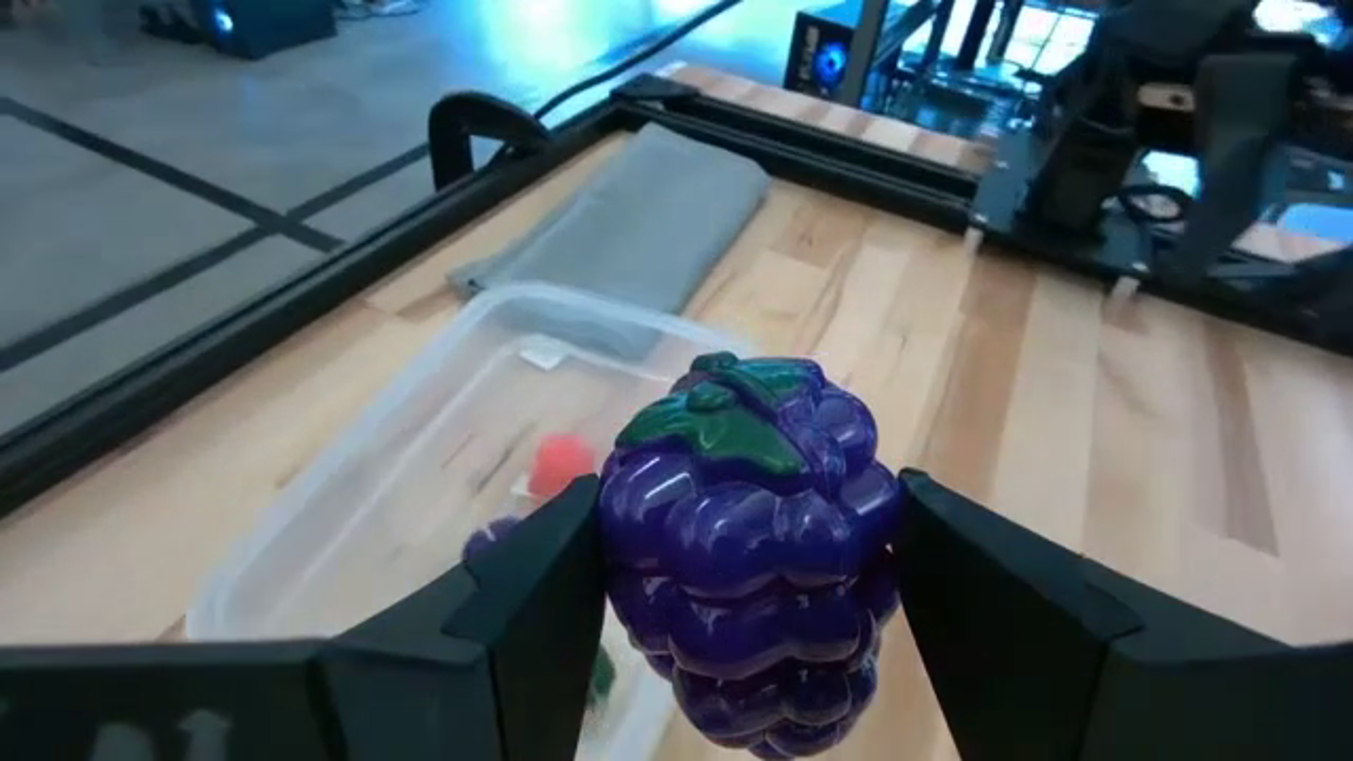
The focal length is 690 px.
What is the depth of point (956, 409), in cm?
37.6
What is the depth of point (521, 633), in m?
0.066
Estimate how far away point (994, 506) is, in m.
0.327
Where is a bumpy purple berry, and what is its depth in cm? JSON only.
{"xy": [749, 516], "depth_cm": 8.4}
